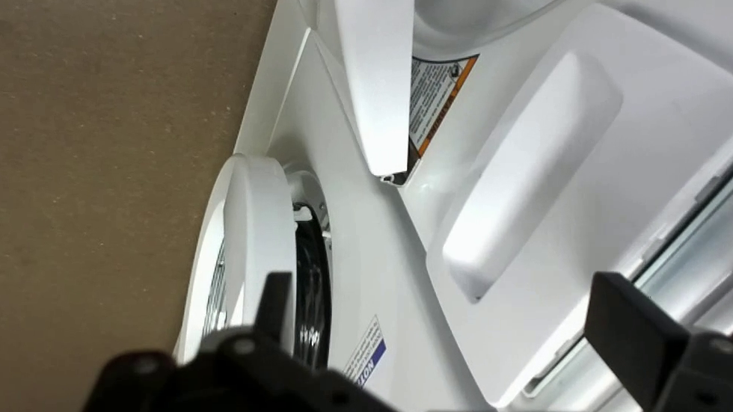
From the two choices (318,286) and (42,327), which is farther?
(42,327)

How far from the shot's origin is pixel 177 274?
1.22 m

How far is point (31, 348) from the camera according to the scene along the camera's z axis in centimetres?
124.3

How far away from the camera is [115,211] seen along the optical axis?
109.1 cm

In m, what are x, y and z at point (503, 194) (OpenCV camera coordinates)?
(0.059, -0.005, 0.240)

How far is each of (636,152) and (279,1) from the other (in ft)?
2.68

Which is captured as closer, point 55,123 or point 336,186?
point 336,186

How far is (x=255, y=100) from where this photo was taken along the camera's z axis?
3.039 feet

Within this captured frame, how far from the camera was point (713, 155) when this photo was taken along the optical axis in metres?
0.16

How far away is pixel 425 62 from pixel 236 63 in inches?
27.28

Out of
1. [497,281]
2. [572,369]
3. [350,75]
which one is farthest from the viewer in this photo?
[350,75]

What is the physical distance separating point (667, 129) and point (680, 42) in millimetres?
43

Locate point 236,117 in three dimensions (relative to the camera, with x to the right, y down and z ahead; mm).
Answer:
(-246, -168, 1034)

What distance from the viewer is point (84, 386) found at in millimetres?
1360

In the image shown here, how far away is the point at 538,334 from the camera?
19.9 cm

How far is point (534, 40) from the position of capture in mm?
270

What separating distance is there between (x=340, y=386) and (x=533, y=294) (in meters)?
0.13

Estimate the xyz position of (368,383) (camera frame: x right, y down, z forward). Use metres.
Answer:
(0.001, 0.112, 0.342)

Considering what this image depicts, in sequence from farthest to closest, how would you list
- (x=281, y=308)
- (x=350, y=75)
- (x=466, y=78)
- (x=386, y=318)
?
1. (x=386, y=318)
2. (x=466, y=78)
3. (x=350, y=75)
4. (x=281, y=308)

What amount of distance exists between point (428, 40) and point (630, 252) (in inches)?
9.74

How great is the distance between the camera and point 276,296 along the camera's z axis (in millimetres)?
136

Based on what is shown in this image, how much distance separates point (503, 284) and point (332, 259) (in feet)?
0.91
